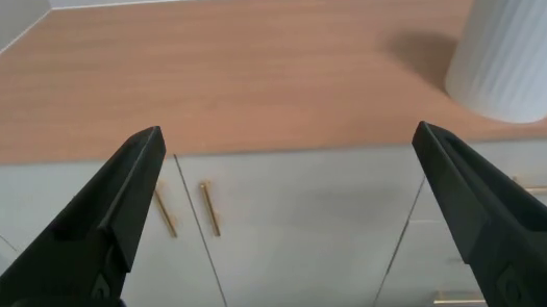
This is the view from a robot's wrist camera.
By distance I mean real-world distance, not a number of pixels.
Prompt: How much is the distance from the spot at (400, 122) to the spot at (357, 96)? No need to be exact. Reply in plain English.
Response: Straight line: 9 centimeters.

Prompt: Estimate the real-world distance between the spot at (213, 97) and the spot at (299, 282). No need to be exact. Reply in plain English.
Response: My estimate is 55 centimeters.

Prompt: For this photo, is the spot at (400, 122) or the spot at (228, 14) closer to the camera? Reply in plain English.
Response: The nearer one is the spot at (400, 122).

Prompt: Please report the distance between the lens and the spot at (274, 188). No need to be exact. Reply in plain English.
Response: 57 centimeters, roughly.

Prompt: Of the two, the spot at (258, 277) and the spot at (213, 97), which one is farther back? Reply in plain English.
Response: The spot at (258, 277) is deeper.

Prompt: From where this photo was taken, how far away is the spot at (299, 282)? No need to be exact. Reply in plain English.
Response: Somewhere near 87 centimeters.

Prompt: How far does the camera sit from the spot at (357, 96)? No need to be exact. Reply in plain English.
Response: About 55 centimeters.

